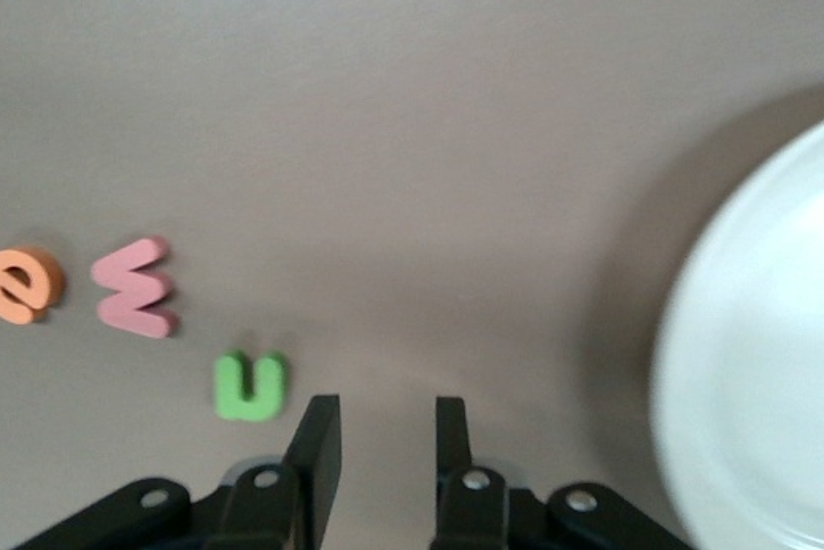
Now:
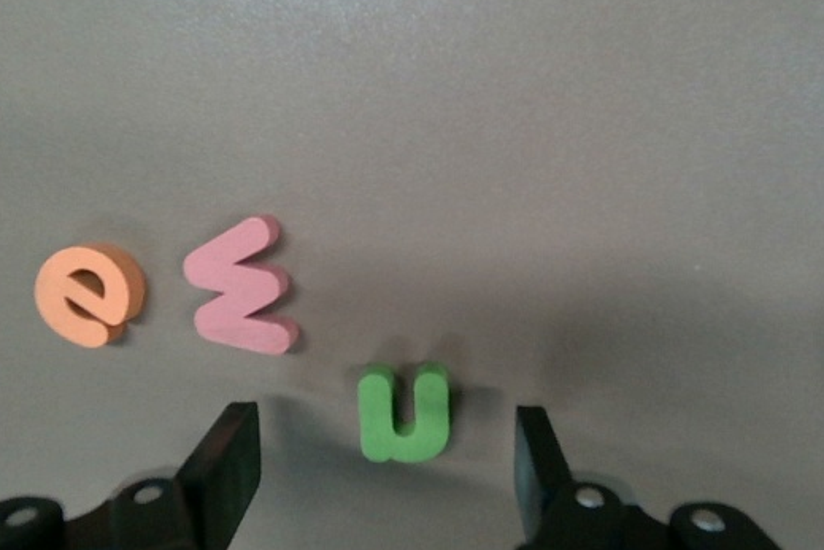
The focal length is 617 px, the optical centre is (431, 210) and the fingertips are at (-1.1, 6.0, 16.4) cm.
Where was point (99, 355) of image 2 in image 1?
[24, 330]
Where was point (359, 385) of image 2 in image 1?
[216, 364]
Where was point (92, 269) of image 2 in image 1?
[22, 267]
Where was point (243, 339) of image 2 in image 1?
[133, 325]
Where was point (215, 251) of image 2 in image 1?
[115, 261]
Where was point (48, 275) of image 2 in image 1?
out of view
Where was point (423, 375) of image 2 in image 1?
[264, 359]
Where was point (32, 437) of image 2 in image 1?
out of view
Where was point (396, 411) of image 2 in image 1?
[243, 383]
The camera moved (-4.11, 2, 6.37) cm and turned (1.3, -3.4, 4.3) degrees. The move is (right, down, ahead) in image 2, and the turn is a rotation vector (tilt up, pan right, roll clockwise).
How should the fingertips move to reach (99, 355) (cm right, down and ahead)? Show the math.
Same point in image 1: (24, 330)
Lens distortion: small, but the parallax is too slight for a reliable depth
Depth ~ 16.9 cm
Right of the camera = (x - centre x) * depth / focal length = (99 - 431) * 16.9 / 617 = -9.1 cm
Down from the camera = (y - centre y) * depth / focal length = (355 - 210) * 16.9 / 617 = 4.0 cm
Offset = (right, down, depth) - fingertips = (-9.1, 4.0, 16.9) - (-1.1, 6.0, 16.4) = (-8.0, -2.0, 0.5) cm
If I closed now, would that point be between the fingertips? no
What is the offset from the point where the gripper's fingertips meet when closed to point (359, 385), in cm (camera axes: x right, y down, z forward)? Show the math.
Same point in image 1: (216, 364)
Lens distortion: small
Corrected for the turn = (216, 364) rotated by (-1.3, 3.4, -4.3) degrees = (267, 390)
Shift in x = 267 - 359 = -92 px
Pixels from centre = 267 - 431 = -164 px
Depth = (focal length * move right - pixels from centre * move ahead) / shift = (617 * (-4.11) - (-164) * 6.37) / (-92) = (-2535.87 - (-1044.68)) / (-92) = -1491.19 / (-92) = 16.2 cm
Right of the camera = (x - centre x) * depth / focal length = (359 - 431) * 16.2 / 617 = -1.9 cm
Down from the camera = (y - centre y) * depth / focal length = (385 - 210) * 16.2 / 617 = 4.6 cm
Offset = (right, down, depth) - fingertips = (-1.9, 4.6, 16.2) - (-1.1, 6.0, 16.4) = (-0.8, -1.4, -0.2) cm
If I closed now, would that point be between the fingertips? maybe
